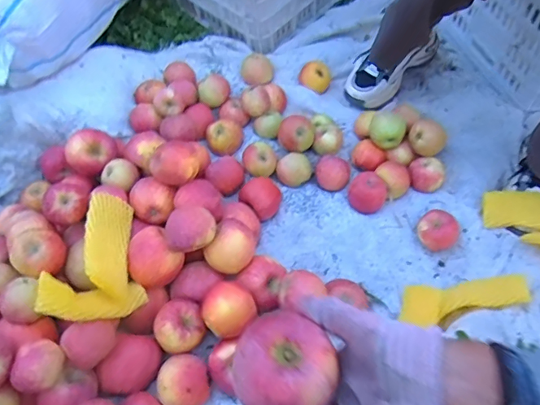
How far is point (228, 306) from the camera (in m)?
0.65
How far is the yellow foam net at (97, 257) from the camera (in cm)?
68.4
